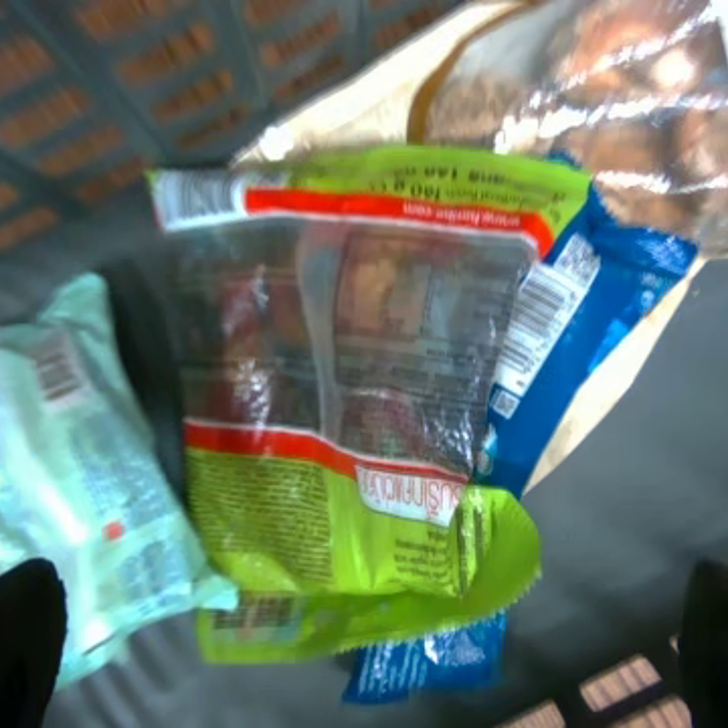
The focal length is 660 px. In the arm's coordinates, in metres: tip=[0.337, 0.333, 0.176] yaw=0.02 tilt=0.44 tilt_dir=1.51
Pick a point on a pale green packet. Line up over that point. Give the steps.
Pale green packet: pixel (21, 423)
Where the gripper would land: (345, 478)
Error right in the picture ≈ -0.105 m
Error up in the picture ≈ 0.011 m
Picture right, in the arm's axes = (cos(yaw), sin(yaw)) = (cos(0.02), sin(0.02)) = (1.000, 0.020)
Picture up, in the arm's axes = (-sin(yaw), cos(yaw)) = (-0.020, 1.000)
Move = error right × picture right + error up × picture up = -0.105 × (1.000, 0.020) + 0.011 × (-0.020, 1.000) = (-0.105, 0.009) m
New position = tip + move = (0.337, 0.333) + (-0.105, 0.009) = (0.232, 0.342) m
Length of the move = √((-0.105)² + 0.009²) = 0.105 m
Lined up to begin with (within 0.02 m)? 0.105 ≥ 0.02, so no
